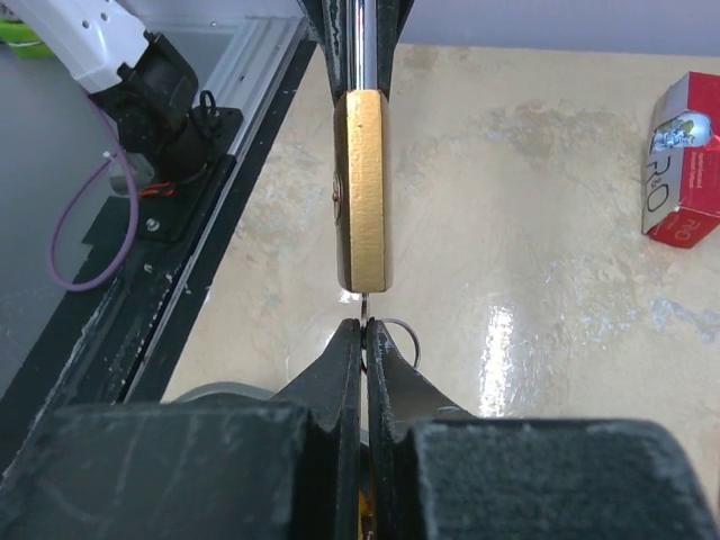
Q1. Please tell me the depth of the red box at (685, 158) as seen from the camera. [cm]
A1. approximately 40.2 cm

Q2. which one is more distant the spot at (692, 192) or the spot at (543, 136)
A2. the spot at (543, 136)

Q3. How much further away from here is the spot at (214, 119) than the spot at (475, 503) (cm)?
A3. approximately 50.0 cm

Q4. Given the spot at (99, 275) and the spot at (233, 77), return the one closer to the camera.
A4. the spot at (99, 275)

